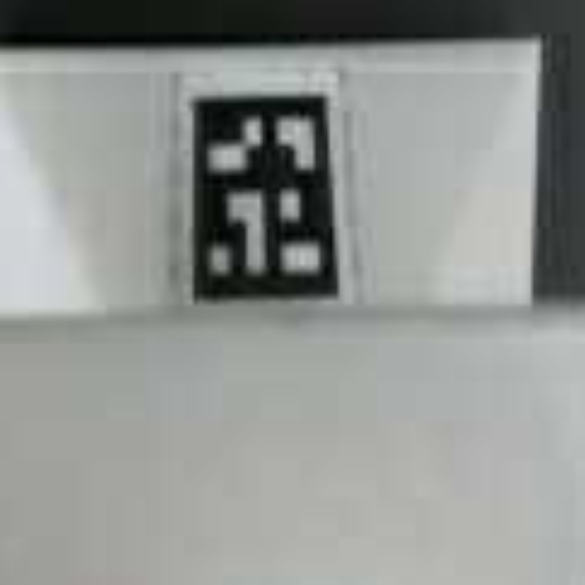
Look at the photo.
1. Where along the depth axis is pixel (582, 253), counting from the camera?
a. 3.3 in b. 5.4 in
b
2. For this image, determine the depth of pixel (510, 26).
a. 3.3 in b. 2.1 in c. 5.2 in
c
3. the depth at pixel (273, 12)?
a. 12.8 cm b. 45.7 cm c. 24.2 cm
a
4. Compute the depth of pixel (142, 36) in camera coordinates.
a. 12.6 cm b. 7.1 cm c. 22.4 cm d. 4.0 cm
a
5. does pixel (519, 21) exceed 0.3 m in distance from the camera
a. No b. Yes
a
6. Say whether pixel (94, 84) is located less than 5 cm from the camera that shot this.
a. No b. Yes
a
